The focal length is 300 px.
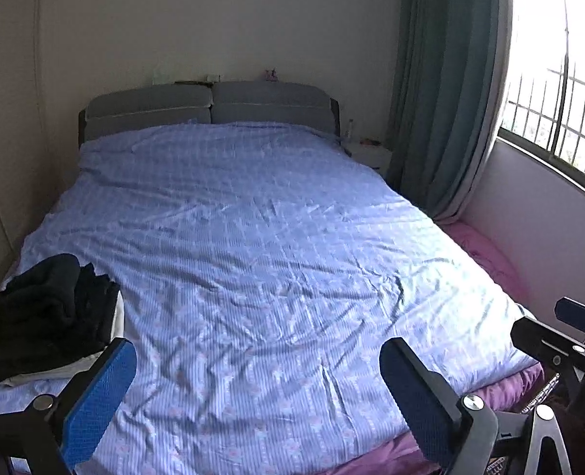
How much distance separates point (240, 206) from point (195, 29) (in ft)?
5.269

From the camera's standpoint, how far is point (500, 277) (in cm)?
133.3

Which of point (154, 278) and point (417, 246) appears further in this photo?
point (417, 246)

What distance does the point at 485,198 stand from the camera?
1606 mm

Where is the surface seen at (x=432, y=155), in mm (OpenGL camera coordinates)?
(1006, 587, -1923)

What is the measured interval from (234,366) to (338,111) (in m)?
2.067

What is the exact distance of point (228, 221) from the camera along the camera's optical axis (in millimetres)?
999

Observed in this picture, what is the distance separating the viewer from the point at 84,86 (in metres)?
1.656

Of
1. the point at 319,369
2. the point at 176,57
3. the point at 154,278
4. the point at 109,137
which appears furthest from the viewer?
the point at 176,57

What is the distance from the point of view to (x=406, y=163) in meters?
2.201

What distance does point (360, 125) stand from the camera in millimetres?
2455

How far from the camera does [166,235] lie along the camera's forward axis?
883 millimetres

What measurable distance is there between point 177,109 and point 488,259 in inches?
84.10

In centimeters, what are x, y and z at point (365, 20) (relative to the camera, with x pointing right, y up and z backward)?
(64.9, 176.7, -192.3)

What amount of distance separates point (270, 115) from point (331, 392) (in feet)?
5.900

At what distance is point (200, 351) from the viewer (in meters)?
0.570

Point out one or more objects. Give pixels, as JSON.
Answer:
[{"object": "white folded garment", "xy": [77, 365]}]

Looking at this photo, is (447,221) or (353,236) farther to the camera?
(447,221)
